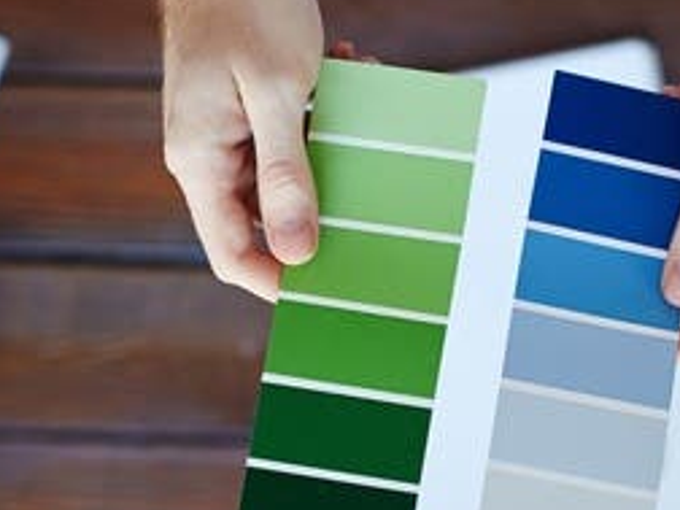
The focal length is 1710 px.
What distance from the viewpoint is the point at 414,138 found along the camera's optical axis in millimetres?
914

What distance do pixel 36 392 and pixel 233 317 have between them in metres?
0.16

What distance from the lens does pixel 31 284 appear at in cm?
135

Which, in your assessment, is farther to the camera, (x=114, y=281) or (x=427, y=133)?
(x=114, y=281)

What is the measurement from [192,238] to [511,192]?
0.46 m

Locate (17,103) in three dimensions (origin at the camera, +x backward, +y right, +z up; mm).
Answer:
(-1358, -250, 117)

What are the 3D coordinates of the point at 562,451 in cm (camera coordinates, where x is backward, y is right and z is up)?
(-91, 12, -11)

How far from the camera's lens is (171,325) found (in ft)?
4.39

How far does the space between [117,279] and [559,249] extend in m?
0.52

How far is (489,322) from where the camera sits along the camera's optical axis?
0.92m

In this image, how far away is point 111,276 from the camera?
1347 millimetres

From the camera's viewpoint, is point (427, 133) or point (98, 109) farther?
point (98, 109)

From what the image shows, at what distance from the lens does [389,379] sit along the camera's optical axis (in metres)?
0.91

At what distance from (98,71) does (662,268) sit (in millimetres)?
601

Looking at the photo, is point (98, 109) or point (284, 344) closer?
point (284, 344)

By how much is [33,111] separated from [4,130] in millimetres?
27

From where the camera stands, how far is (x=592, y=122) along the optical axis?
0.91m

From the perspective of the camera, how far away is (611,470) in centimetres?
91

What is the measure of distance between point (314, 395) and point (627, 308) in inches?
6.8

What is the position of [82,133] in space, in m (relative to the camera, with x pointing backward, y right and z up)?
(-1.36, -0.20, 0.09)

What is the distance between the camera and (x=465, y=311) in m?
0.92
